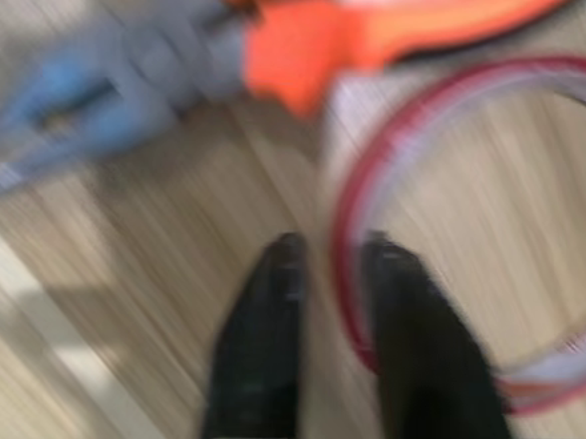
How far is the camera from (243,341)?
0.09 m

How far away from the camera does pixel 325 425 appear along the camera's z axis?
0.14 meters

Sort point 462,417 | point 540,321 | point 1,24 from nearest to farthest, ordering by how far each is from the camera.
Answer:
1. point 462,417
2. point 1,24
3. point 540,321

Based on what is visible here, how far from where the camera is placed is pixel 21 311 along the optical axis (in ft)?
0.39

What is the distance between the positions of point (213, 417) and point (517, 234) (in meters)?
0.09

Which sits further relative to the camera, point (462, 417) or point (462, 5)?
point (462, 5)

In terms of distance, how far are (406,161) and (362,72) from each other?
23mm

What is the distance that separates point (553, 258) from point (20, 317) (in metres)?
0.13

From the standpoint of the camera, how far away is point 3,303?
0.388ft

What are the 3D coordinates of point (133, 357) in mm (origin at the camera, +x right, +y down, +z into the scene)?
(-38, 33, 125)

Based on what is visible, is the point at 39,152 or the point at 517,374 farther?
the point at 517,374

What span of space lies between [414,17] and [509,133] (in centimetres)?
3.5

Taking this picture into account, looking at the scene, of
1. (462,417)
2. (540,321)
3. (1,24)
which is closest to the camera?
(462,417)

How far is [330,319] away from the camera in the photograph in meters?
0.13

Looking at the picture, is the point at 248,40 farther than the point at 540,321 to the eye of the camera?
No

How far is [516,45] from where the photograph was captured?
0.392ft

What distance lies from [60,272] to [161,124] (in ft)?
0.14

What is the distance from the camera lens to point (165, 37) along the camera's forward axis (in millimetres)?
102

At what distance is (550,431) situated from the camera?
15.1 centimetres

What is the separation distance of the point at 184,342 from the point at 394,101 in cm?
7.5

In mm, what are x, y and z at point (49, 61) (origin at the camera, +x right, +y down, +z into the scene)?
(-47, -30, 101)

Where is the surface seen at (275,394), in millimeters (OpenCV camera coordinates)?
(-3, 28, 84)

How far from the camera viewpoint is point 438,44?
0.12m
